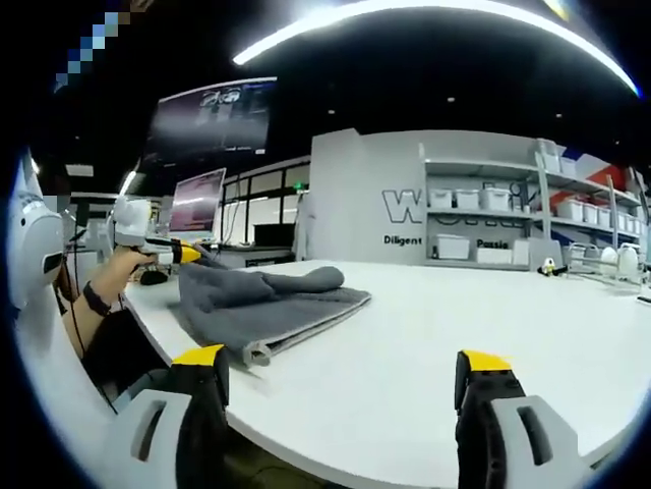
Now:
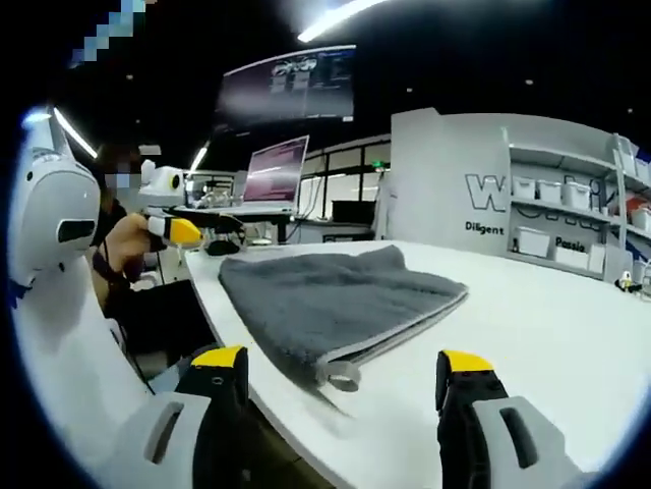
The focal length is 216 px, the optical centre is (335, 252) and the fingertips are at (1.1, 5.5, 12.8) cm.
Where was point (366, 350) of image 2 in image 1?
[279, 343]
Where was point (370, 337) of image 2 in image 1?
[283, 333]
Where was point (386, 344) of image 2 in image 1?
[295, 339]
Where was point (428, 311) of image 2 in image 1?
[331, 314]
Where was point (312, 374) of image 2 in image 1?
[242, 359]
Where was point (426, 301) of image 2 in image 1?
[330, 307]
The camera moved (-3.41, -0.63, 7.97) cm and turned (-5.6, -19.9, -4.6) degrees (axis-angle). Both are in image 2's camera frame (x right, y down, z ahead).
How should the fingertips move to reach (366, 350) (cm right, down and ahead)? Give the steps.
Match in image 1: (279, 343)
Lens distortion: small
With the camera's turn undone = (279, 343) rotated by (5.6, 19.9, 4.6) degrees = (350, 315)
Parallax in y = 315 - 350 = -35 px
Pixels from centre = 315 - 252 = 63 px
Depth = (focal length * move down - pixels from centre * move ahead) / parallax = (216 * (-0.63) - 63 * 7.97) / (-35) = (-136.08 - 502.11) / (-35) = -638.19 / (-35) = 18.2 cm
Right of the camera ≈ 2.9 cm
Down from the camera ≈ 9.0 cm
Offset = (right, down, depth) - fingertips = (2.9, 9.0, 18.2) - (1.1, 5.5, 12.8) = (1.8, 3.5, 5.4) cm
Would the fingertips close on that exact spot? no
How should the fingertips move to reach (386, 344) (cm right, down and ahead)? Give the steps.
Match in image 1: (295, 339)
Lens distortion: too large to triangulate
Depth by eye ≈ 18.4 cm
Right of the camera ≈ 4.7 cm
Down from the camera ≈ 8.5 cm
Offset = (right, down, depth) - fingertips = (4.7, 8.5, 18.4) - (1.1, 5.5, 12.8) = (3.6, 3.0, 5.6) cm
Would the fingertips close on that exact spot? no
